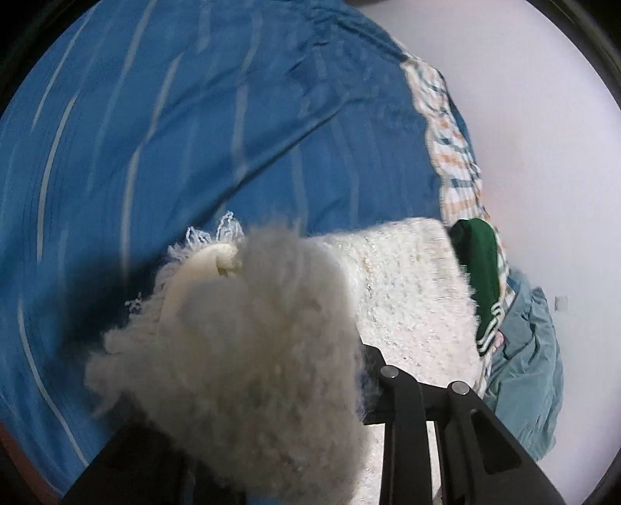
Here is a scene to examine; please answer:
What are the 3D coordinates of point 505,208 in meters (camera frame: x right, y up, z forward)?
(0.925, 0.257, 0.843)

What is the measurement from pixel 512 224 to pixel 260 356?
4.124 ft

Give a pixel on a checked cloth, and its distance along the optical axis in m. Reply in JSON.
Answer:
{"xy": [450, 140], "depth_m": 0.609}

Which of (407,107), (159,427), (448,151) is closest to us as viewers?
(159,427)

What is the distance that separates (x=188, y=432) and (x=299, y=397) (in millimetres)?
37

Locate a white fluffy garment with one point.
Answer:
(408, 288)

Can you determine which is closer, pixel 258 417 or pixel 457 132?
pixel 258 417

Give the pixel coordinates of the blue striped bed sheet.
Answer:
(155, 136)

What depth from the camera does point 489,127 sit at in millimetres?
772

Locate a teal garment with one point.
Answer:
(532, 373)

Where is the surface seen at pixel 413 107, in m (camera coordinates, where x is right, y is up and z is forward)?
(0.227, 0.345, 0.418)

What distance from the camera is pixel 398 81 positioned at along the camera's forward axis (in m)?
0.39

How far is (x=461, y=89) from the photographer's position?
2.582 ft

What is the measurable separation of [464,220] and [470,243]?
0.172 feet

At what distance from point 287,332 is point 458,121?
1192mm

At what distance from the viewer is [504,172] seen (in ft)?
2.62

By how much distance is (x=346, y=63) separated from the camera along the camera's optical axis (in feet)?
0.84

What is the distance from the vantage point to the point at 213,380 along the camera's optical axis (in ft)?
0.21

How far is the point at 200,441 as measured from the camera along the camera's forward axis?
50 mm

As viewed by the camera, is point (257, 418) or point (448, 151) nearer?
point (257, 418)

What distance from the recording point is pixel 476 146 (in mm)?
857
